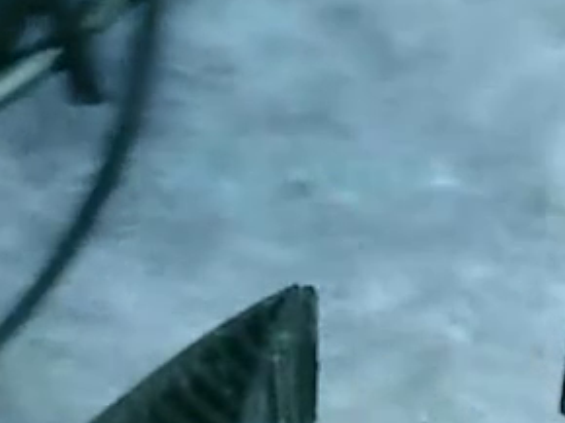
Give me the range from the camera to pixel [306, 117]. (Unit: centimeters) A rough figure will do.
13 cm

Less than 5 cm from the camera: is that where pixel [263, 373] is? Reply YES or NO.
NO

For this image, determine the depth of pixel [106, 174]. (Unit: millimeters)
137 mm

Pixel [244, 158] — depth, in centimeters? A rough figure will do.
14 cm

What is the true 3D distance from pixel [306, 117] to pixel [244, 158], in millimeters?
11 mm

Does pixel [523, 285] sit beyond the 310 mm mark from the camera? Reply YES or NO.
NO

